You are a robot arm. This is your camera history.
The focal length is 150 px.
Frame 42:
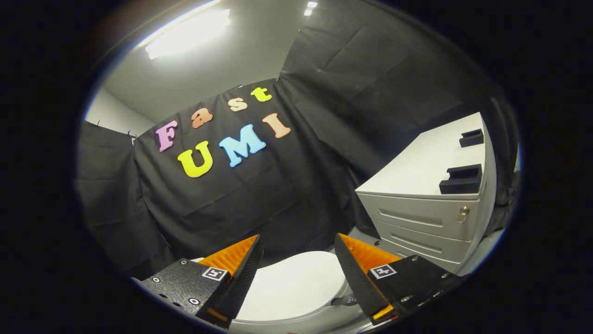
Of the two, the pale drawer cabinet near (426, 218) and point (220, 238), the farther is point (220, 238).
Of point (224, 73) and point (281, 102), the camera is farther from point (224, 73).
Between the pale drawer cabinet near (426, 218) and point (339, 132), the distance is 94 centimeters.
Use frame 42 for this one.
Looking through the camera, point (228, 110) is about 121 centimeters away.
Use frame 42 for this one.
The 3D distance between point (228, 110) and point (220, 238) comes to 127 centimeters.
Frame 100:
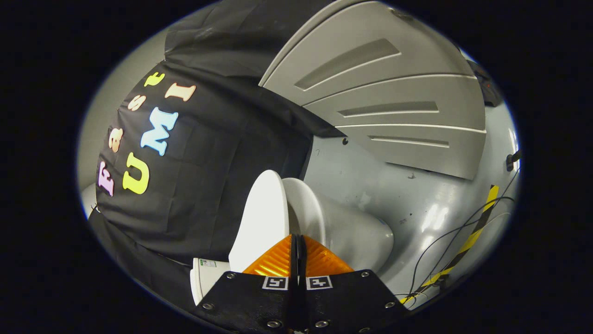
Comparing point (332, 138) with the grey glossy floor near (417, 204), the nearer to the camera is the grey glossy floor near (417, 204).
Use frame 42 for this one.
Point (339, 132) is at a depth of 106 centimeters.
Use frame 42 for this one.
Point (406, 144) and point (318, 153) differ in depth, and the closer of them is point (406, 144).
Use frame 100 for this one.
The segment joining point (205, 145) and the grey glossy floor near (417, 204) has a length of 111 centimeters.
